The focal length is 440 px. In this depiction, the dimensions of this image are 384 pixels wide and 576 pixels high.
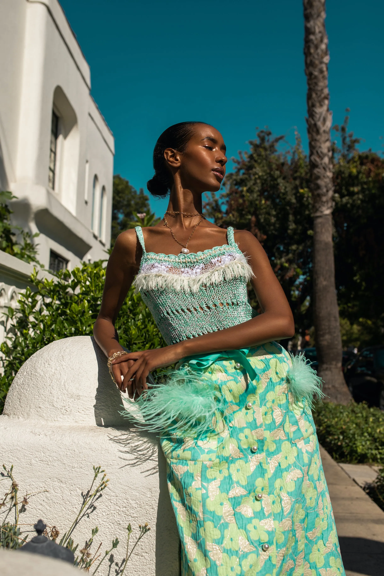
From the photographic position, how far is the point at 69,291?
3.90 m

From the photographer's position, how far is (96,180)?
12.4m

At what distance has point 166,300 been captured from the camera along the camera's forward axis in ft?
5.73

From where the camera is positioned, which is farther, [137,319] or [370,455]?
[370,455]

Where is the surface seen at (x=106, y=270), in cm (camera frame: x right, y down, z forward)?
(-40, -8, 209)

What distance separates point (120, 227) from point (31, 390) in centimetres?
2845

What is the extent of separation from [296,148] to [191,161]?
13.2m

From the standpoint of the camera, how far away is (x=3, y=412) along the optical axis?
6.66 feet

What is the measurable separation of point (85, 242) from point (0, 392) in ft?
22.4

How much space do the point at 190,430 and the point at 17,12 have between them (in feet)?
25.1

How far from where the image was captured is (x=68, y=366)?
6.34 feet

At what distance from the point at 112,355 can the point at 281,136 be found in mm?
15050

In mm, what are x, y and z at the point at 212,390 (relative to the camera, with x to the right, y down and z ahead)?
(70, 357, 1546)

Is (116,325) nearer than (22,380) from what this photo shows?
No

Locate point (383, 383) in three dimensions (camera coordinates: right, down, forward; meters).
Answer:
(4.21, 2.10, 9.73)

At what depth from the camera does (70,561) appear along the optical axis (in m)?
1.05

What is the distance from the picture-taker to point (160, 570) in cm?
162

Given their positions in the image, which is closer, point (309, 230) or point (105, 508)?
point (105, 508)

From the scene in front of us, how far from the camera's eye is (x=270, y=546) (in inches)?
55.1

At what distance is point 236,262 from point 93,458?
92 cm

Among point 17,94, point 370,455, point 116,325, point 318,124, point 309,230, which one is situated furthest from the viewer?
point 309,230

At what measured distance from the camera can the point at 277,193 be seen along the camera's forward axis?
46.0 ft

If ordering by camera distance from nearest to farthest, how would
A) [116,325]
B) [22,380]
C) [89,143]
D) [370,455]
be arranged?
[22,380] → [116,325] → [370,455] → [89,143]
